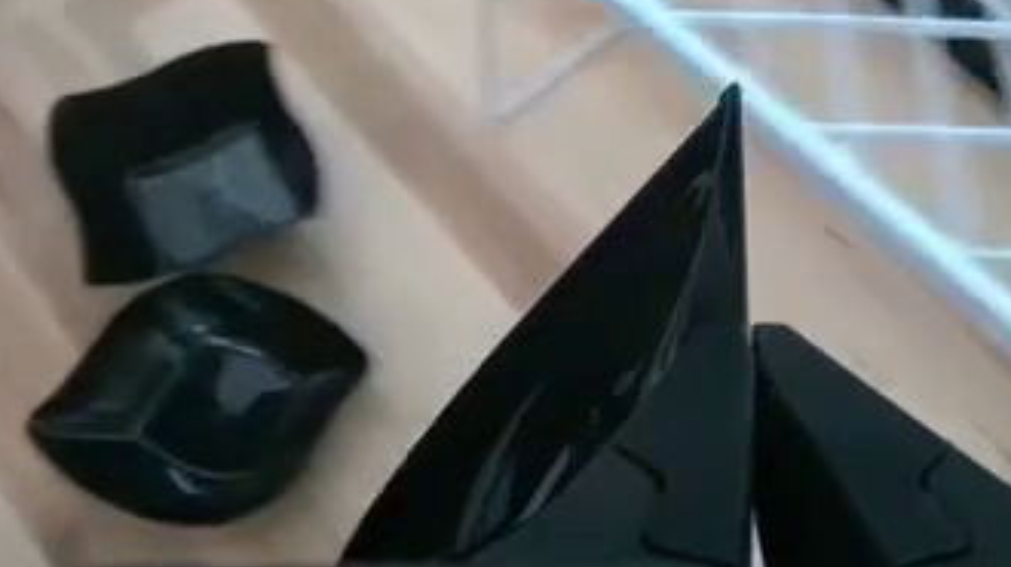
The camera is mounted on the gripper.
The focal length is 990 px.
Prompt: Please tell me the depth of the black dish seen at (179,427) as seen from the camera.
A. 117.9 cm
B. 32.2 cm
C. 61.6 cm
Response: B

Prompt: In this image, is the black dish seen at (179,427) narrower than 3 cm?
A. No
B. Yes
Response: A

